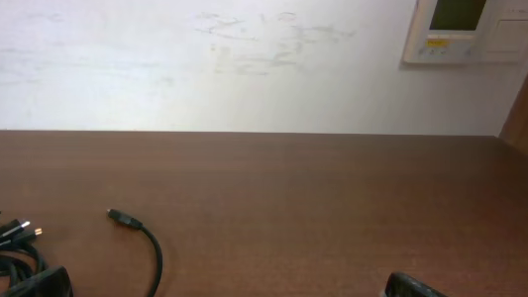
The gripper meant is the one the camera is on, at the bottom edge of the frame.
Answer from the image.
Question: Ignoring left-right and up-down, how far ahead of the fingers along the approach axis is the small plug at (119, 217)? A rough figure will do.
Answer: 24 centimetres

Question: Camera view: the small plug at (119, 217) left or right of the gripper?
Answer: left

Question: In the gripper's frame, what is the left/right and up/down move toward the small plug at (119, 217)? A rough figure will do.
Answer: left by 13 centimetres, down by 13 centimetres

